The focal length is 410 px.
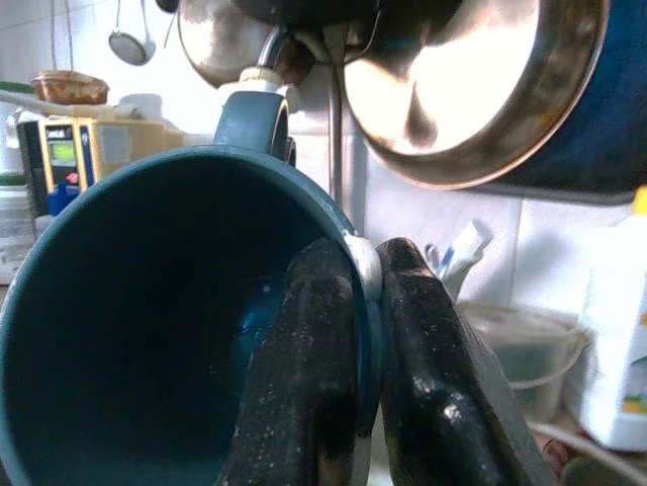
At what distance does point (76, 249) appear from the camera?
0.095m

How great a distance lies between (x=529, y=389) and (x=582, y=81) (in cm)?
27.1

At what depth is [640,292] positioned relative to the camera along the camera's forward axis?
323 mm

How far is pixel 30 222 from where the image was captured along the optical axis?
720 millimetres

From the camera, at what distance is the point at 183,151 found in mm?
89

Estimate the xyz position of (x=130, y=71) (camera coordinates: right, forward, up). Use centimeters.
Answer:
(-33.9, 71.4, 29.4)

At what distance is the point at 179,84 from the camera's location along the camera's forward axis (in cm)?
67.0

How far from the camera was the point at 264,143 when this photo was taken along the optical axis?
11.0 cm

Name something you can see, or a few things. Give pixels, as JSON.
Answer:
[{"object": "mug", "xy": [152, 335]}]

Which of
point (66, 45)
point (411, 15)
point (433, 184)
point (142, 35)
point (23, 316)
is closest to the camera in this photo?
point (23, 316)

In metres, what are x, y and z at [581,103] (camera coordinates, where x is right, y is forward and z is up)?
(0.225, 0.352, 0.117)

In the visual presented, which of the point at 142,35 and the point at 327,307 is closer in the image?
the point at 327,307

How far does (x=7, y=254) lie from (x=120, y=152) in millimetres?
351

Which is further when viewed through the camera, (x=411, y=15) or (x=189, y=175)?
(x=411, y=15)

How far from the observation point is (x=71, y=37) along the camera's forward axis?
0.770m

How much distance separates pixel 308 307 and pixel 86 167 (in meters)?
0.584

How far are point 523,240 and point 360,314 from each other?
428mm

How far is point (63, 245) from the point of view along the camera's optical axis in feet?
0.298
